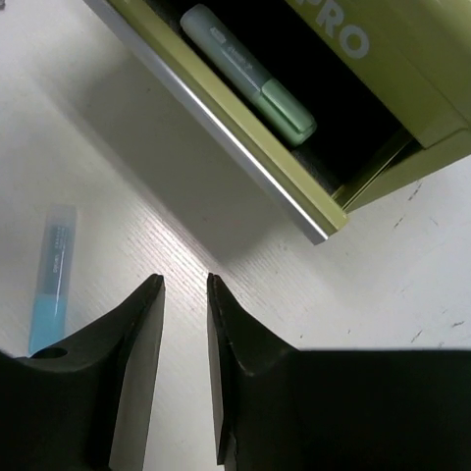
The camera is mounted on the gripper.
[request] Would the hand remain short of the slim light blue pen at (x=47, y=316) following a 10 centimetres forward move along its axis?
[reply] no
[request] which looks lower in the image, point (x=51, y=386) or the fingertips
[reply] point (x=51, y=386)
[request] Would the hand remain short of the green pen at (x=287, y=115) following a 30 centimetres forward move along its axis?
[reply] no
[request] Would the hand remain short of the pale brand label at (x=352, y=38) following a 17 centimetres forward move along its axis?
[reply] no
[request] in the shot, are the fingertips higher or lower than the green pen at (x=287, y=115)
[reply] lower
